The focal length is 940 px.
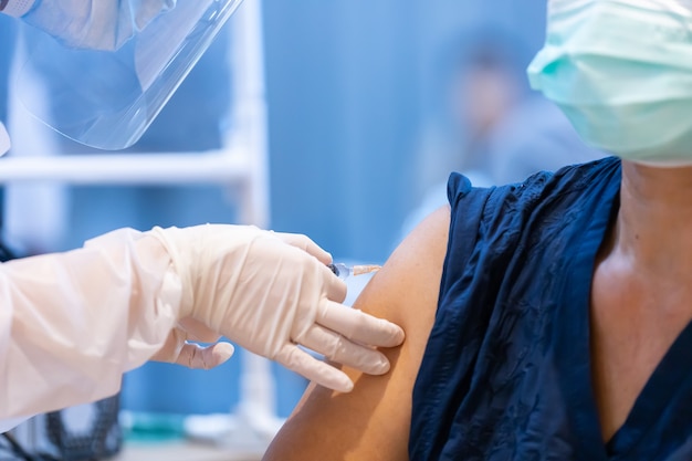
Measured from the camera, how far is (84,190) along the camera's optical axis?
2773 mm

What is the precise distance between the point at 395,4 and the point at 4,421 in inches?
107

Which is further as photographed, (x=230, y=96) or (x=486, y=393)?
(x=230, y=96)

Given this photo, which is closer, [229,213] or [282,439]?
[282,439]

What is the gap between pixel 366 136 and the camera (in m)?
3.54

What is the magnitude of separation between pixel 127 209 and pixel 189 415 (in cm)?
67

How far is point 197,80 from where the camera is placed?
8.70 feet

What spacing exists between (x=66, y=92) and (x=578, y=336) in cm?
80

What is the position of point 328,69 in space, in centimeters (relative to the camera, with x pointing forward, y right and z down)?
(340, -6, -59)

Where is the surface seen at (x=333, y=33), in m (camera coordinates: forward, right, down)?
(3.39, -0.05, -0.71)

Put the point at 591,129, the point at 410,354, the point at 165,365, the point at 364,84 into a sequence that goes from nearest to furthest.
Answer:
the point at 591,129 < the point at 410,354 < the point at 165,365 < the point at 364,84

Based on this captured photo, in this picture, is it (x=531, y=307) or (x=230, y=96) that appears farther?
(x=230, y=96)

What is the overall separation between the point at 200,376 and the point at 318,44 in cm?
125

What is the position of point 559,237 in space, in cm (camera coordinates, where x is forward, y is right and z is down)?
(126, 29, 1)

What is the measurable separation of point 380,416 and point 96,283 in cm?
42

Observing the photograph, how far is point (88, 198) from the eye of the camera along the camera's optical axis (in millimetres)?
2781

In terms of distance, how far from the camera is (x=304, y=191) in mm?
3371

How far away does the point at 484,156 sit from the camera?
379 cm

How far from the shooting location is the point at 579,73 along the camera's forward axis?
1.07 metres

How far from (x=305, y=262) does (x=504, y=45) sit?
3.00m

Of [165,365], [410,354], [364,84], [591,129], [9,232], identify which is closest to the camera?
[591,129]

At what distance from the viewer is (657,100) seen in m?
1.03

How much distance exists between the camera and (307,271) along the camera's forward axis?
46.3 inches
